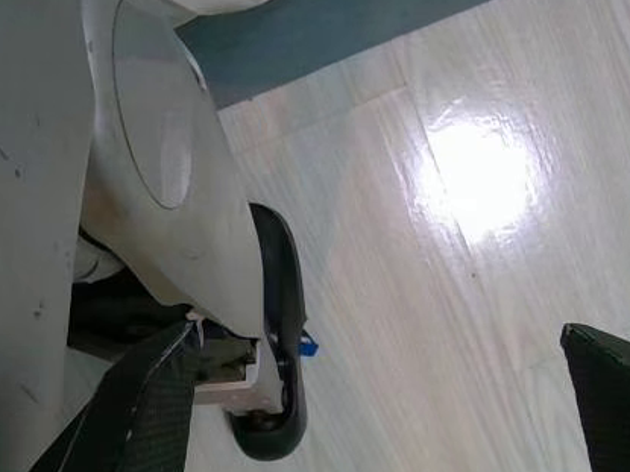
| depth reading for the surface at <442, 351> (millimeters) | 499 |
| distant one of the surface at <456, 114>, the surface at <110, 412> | surface at <456, 114> |
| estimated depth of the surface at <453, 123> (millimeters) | 495 |
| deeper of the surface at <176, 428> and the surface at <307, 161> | surface at <307, 161> |
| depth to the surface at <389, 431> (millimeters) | 501 |
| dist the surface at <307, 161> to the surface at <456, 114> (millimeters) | 126 |
